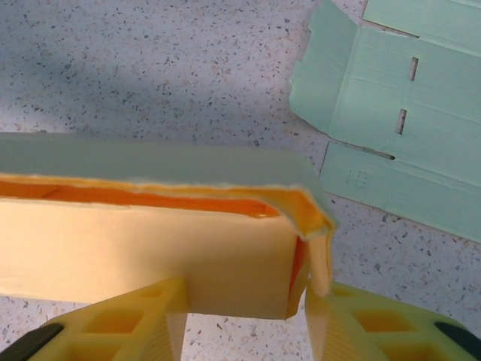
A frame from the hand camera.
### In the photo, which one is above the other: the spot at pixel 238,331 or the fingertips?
In the photo, the fingertips are above the spot at pixel 238,331.

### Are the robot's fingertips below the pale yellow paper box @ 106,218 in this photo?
Yes.

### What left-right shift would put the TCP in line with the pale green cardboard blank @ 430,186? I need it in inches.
Taken left-right from the claw, the pale green cardboard blank @ 430,186 is located 4.9 inches to the right.

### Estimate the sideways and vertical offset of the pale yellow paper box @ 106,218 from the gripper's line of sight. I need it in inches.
Along its own axes, the gripper should go toward the pale yellow paper box by 1.6 inches to the left and 1.0 inches up.

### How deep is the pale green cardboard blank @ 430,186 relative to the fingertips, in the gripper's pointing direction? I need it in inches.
Counting only the direction the gripper points, the pale green cardboard blank @ 430,186 is ahead of the jaw tips by 4.2 inches.

